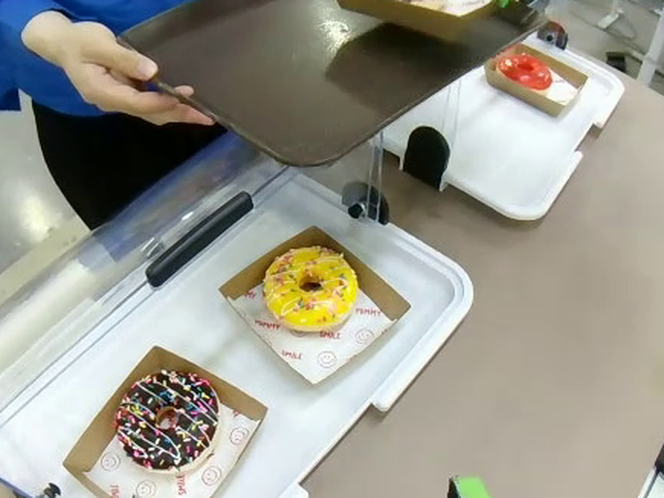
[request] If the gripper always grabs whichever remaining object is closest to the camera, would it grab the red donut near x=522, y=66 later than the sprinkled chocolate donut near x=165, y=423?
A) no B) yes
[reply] B
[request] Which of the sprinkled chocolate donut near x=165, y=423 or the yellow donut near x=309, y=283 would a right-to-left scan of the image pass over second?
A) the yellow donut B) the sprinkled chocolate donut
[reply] B
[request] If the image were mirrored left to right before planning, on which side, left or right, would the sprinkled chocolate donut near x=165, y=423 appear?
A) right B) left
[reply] A
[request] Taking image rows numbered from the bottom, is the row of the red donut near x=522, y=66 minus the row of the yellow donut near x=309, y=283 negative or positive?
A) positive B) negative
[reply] A
